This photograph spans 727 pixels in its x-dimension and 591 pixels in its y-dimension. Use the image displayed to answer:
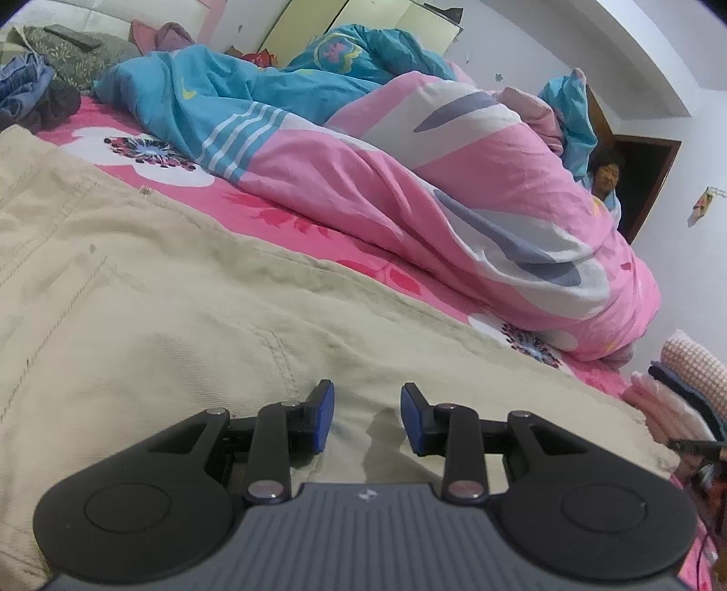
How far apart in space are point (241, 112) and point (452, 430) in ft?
1.712

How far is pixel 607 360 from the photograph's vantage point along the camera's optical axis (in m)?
0.777

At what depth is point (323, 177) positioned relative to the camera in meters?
0.416

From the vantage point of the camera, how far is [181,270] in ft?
0.548

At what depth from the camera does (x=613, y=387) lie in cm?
62.8

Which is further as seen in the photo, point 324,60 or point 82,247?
point 324,60

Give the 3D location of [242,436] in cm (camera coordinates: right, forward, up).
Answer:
(-3.7, 9.2, -3.7)

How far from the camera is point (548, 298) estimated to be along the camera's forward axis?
449 millimetres

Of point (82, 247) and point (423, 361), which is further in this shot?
point (423, 361)

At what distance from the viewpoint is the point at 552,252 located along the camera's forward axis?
0.429 meters

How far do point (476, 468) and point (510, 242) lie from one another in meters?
0.412

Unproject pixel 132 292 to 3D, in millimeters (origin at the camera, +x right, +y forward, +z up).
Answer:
(-109, 131, 9)

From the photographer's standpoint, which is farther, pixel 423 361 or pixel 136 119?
pixel 136 119

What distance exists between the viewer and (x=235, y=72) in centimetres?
51.5

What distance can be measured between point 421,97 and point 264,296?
1.392 ft

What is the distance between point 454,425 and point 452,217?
1.270 ft

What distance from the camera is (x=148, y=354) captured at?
10.9 cm
